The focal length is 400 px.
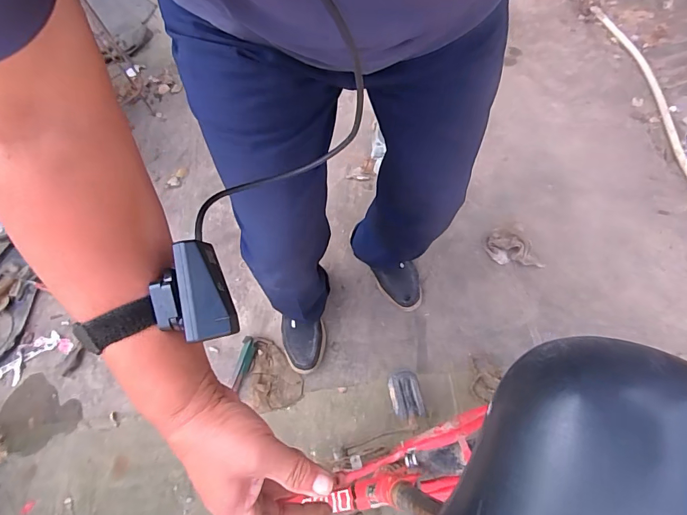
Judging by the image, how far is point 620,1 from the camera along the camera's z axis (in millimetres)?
1405

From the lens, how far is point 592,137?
1206 mm

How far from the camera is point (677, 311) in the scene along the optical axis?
3.105 ft

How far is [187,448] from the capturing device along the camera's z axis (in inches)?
10.78

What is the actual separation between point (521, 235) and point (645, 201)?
1.284 ft

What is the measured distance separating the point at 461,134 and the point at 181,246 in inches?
16.90

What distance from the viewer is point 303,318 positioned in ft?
2.383

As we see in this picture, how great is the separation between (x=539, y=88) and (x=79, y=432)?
1.575 metres

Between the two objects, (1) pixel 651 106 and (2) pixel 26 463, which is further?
(1) pixel 651 106

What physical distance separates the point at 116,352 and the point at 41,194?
0.350ft

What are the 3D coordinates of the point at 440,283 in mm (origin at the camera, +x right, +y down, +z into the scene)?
(248, 66, 1033)

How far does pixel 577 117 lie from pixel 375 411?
1.070 m

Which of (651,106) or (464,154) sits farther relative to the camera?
(651,106)

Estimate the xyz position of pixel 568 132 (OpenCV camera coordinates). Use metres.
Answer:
(0.683, -0.379, 1.223)

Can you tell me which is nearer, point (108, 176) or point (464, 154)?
point (108, 176)

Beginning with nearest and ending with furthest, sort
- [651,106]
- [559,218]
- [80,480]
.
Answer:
[80,480] < [559,218] < [651,106]

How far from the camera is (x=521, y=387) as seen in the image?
0.209 metres

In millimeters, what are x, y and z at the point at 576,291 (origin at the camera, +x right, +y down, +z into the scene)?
(592, 87, 1022)

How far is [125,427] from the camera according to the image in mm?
890

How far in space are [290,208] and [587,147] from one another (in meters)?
1.093

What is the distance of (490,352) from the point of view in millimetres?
950

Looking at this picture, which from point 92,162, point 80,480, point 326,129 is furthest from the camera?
point 80,480

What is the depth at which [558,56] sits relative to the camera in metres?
1.323
